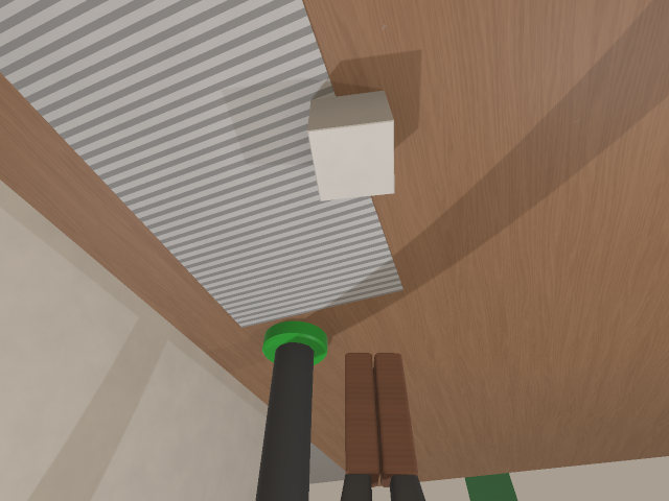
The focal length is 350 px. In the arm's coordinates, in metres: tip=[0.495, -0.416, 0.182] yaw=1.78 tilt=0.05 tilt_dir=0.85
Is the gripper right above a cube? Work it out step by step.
Cube: pixel (352, 145)
Spot straight below the gripper: (352, 153)
Gap right in the image ≈ 0.000 m
Gap up in the image ≈ 0.006 m
Image right, in the arm's axes = (cos(yaw), sin(yaw)) = (cos(1.78), sin(1.78)) = (-0.208, 0.978)
Image up, in the arm's axes = (-sin(yaw), cos(yaw)) = (-0.978, -0.208)
Move = gap right × image right + gap up × image up = 0.000 × (-0.208, 0.978) + 0.006 × (-0.978, -0.208) = (-0.006, -0.001) m
Target = tip + move = (0.495, -0.416) + (-0.006, -0.001) = (0.489, -0.417) m
Distance to move = √((-0.006)² + (-0.001)²) = 0.006 m
Lined up (within 0.02 m)? 0.006 < 0.02, so yes
